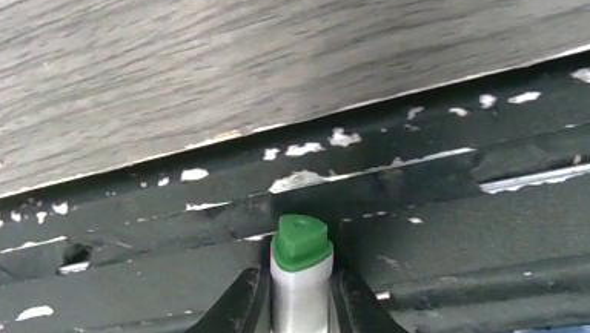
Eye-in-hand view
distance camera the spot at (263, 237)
0.145 meters.

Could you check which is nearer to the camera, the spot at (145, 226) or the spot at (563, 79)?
The spot at (563, 79).

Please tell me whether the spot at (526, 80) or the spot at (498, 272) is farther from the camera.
The spot at (498, 272).

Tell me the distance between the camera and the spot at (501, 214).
0.128 meters.

